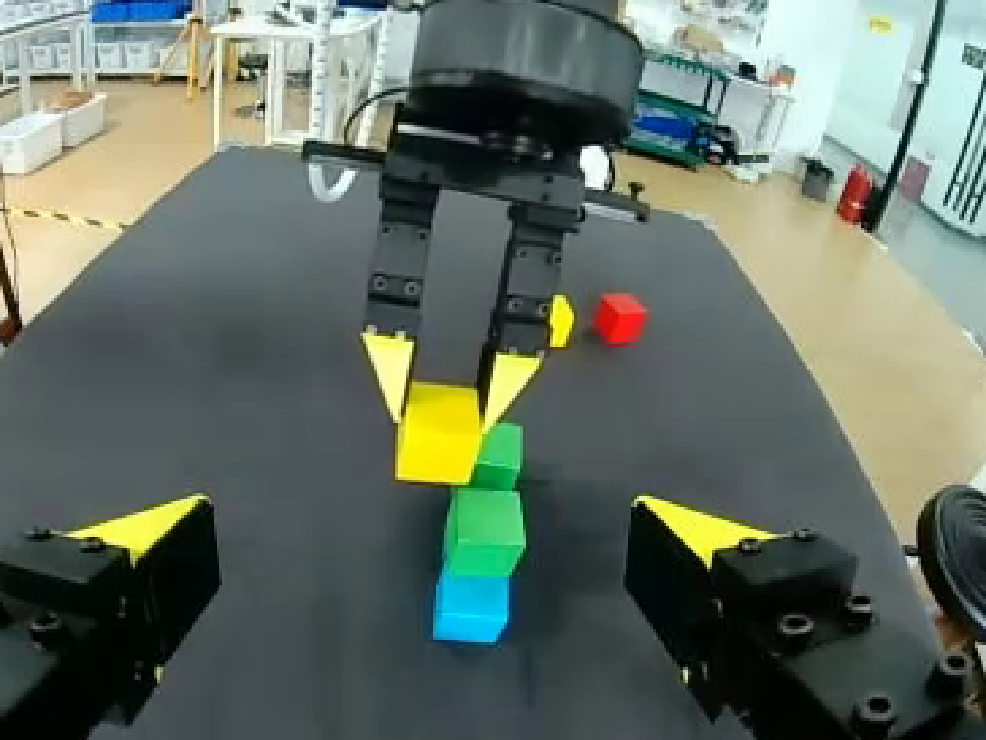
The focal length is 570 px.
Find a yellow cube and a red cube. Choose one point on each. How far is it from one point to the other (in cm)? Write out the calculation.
Yellow cube: pixel (440, 432), depth ≈ 22.2 cm
Red cube: pixel (621, 318), depth ≈ 45.5 cm
Gap in the image plane ≈ 15.3 cm
Depth gap = 45.5 - 22.2 = 23.3 cm
Total distance = √(gap in the image plane² + depth gap²) = √(15.3² + 23.3²) = 27.9 cm
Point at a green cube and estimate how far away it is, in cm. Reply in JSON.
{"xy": [483, 535], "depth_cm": 22.7}
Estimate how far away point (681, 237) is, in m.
0.684
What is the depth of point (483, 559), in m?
0.231
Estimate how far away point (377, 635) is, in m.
0.235
